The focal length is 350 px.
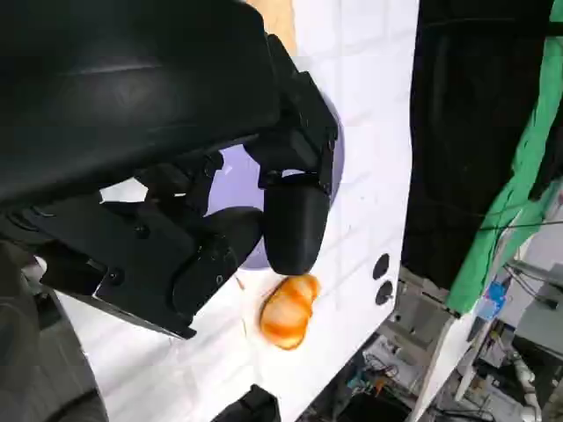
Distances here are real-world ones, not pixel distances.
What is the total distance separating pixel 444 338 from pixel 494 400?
8.118 feet

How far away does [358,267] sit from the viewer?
23.74 inches

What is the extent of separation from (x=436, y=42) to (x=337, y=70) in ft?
1.922

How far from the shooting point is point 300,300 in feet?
1.460

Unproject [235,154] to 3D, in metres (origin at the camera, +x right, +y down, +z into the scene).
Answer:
(-0.048, -0.055, 0.330)

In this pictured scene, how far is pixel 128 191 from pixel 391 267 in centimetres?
57.5

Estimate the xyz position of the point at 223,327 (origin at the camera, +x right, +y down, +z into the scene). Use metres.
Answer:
(-0.073, 0.134, 0.401)

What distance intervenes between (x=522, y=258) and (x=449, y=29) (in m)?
1.385

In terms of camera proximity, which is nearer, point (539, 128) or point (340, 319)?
point (340, 319)

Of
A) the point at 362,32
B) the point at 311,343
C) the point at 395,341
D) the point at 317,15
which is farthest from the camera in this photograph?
the point at 395,341

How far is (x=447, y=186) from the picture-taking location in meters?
0.924

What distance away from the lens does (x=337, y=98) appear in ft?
1.361

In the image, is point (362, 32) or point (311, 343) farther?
point (311, 343)

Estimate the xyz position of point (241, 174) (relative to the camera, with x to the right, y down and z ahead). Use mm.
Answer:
(-44, -38, 344)

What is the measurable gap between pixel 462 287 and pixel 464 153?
0.380m

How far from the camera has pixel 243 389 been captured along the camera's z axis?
1.543 feet

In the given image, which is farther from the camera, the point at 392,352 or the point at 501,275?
the point at 392,352

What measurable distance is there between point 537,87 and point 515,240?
1.968 feet

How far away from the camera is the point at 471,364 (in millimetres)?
2342

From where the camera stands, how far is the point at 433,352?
121.0cm

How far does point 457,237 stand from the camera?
0.950 meters

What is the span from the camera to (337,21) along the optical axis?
374mm

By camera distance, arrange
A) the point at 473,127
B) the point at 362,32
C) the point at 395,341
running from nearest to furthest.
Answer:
the point at 362,32, the point at 473,127, the point at 395,341
